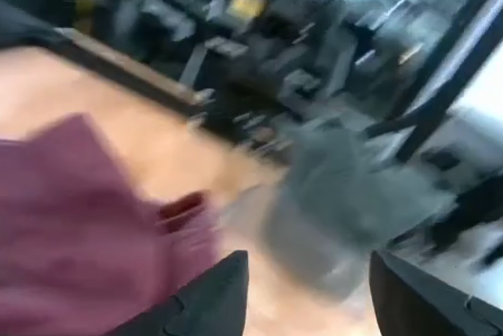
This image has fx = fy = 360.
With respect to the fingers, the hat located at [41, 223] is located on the left.
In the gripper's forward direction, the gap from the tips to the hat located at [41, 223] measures 10 centimetres.
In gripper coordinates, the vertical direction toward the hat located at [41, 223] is down.
